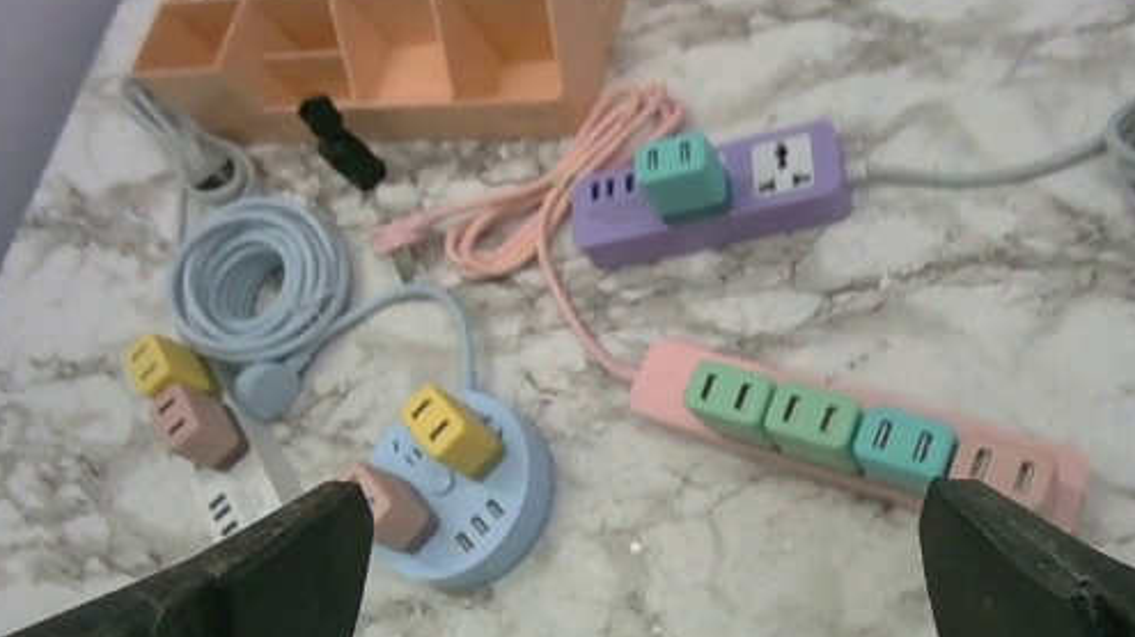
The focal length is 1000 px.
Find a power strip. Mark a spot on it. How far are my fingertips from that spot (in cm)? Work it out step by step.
Where the fingertips would meet: pixel (647, 500), depth ~ 14.9 cm
Power strip: pixel (865, 441), depth ~ 42.8 cm
Forward = object depth - fingertip depth = 42.8 - 14.9 = 27.9 cm
Right of the fingertips ~ 8.1 cm
Down from the fingertips ~ 0.9 cm
Straight-line distance = sqrt(forward**2 + right**2 + down**2) = sqrt(27.9**2 + 8.1**2 + 0.9**2) = 29.1 cm
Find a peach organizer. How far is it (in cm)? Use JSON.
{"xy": [452, 51], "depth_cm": 63.2}
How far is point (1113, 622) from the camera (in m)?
0.091
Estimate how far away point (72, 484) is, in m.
0.688
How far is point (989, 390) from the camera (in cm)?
49.4
